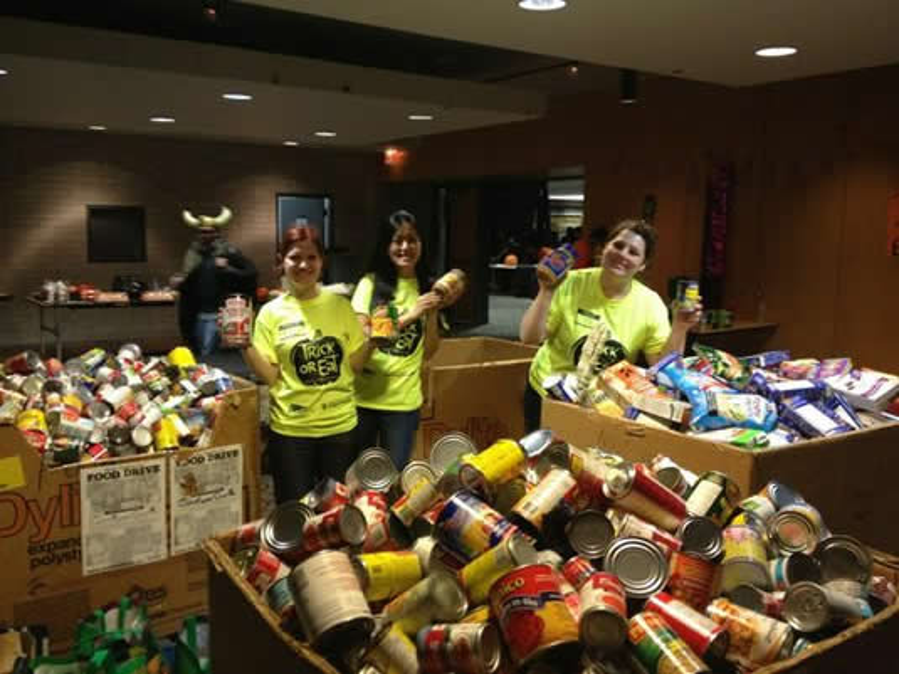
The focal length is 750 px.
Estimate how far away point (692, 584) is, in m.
1.14
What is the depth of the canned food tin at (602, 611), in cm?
96.4
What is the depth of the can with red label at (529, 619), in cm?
96.8
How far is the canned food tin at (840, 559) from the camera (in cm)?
124.9
